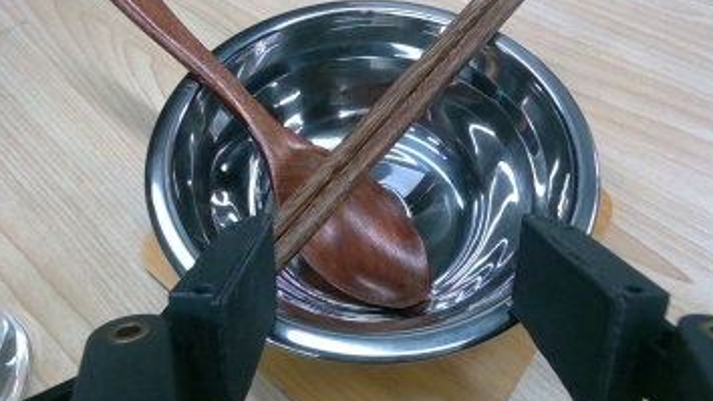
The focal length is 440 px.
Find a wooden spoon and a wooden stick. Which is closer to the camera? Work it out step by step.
Wooden spoon: at (365, 250), depth ~ 14.3 cm
Wooden stick: at (309, 208), depth ~ 11.2 cm
Compare the depths: 11.2 < 14.3
Answer: wooden stick
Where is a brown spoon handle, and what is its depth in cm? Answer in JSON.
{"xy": [148, 1], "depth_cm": 14.3}
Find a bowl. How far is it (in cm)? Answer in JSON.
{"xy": [492, 162], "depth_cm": 16.0}
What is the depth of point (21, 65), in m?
0.224
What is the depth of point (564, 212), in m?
0.125
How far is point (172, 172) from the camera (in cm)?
12.8
